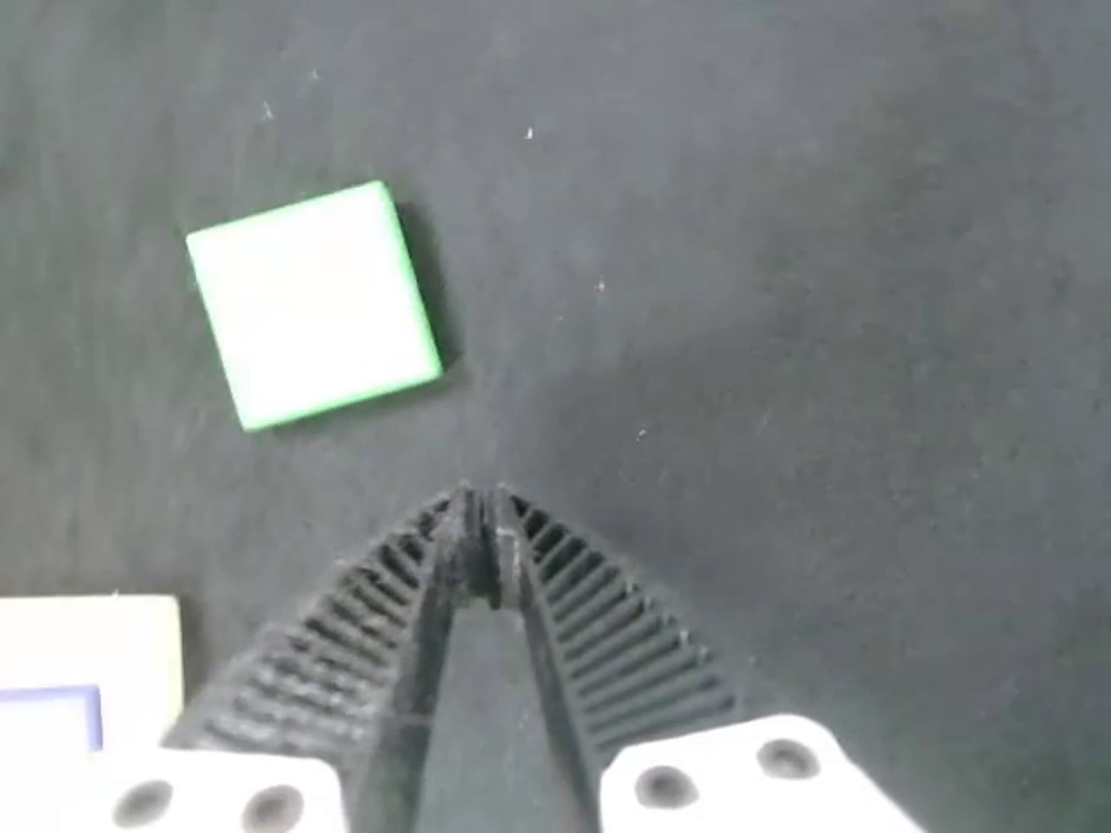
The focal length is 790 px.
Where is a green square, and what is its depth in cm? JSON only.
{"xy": [313, 304], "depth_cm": 13.7}
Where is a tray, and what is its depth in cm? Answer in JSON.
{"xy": [77, 639], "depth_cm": 14.7}
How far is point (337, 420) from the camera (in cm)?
14.7
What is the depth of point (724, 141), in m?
0.14
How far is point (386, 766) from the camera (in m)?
0.08
